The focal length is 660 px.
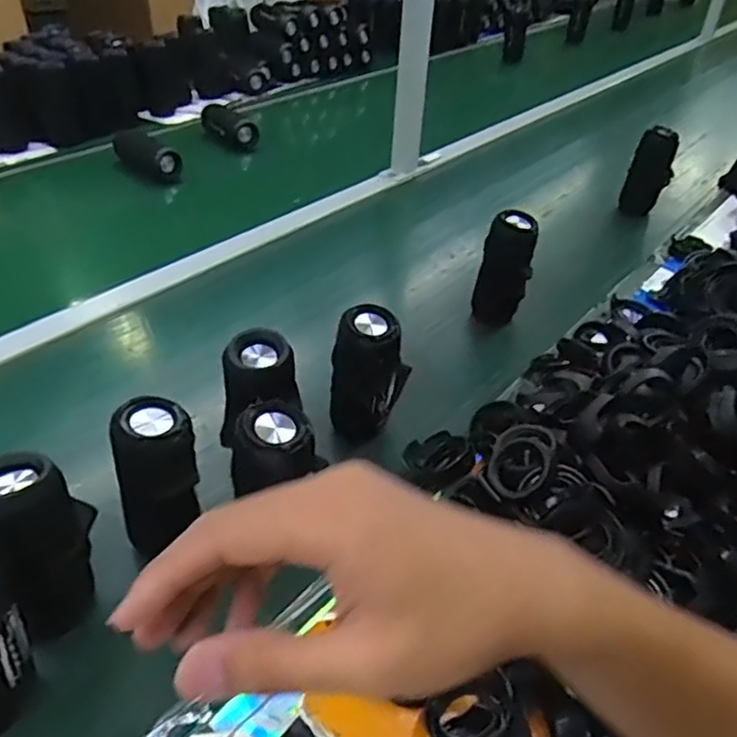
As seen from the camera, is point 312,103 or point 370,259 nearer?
point 370,259

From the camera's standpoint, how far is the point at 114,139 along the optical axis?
1.332 metres

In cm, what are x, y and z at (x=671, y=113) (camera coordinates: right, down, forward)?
(106.8, -89.9, 234.2)

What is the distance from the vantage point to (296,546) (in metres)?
0.242

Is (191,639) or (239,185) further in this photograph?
(239,185)

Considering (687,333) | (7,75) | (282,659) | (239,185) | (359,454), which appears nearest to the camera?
(282,659)

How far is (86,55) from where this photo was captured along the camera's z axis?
56.17 inches

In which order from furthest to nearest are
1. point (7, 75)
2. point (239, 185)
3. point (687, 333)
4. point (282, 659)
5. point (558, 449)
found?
point (239, 185), point (7, 75), point (687, 333), point (558, 449), point (282, 659)

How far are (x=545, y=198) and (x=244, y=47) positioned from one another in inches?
41.14

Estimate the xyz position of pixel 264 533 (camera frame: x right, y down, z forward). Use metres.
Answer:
(-0.038, 0.061, 0.245)

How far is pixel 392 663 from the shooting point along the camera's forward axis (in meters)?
0.238

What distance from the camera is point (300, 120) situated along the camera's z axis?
78.98 inches

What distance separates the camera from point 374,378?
0.700 metres

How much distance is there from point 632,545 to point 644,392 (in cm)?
18.6

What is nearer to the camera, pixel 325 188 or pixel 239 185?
pixel 239 185

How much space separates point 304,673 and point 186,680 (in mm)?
42

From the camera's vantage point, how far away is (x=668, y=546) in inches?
22.35

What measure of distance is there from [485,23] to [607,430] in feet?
8.074

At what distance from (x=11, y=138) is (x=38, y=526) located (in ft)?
3.892

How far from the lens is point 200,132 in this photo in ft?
5.165

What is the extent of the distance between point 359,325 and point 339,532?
0.448 metres

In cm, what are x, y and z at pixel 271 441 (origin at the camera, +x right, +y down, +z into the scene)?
(-8.0, 6.0, 54.4)

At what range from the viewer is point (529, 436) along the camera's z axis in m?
0.584
